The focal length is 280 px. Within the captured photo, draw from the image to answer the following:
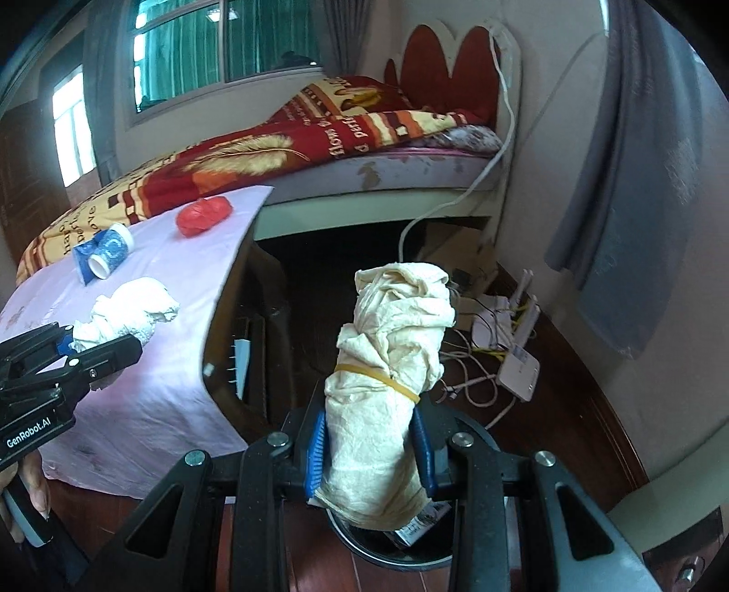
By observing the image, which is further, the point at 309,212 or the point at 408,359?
the point at 309,212

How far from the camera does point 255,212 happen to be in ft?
1.40

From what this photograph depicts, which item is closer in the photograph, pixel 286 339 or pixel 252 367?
pixel 252 367

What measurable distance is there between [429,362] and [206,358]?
186mm

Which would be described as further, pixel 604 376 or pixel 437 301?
pixel 604 376

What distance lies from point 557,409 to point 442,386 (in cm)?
33.2

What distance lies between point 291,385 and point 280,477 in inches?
21.45

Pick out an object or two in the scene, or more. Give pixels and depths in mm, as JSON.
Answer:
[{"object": "bed", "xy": [387, 178], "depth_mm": 681}]

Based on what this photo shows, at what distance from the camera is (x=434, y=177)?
2.308 feet

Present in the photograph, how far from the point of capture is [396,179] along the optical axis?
688mm

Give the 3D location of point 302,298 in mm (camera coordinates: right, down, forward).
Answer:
(-223, -55, 938)

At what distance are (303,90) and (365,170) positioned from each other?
1.29 meters

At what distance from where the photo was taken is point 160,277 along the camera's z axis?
0.29 meters

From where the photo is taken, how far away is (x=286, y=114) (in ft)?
4.29

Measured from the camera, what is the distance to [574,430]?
1.737ft

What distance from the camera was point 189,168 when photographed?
0.54 metres

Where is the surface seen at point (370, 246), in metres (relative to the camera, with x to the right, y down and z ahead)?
(0.011, -0.288, 1.173)

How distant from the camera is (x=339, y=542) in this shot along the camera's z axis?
40.2 centimetres
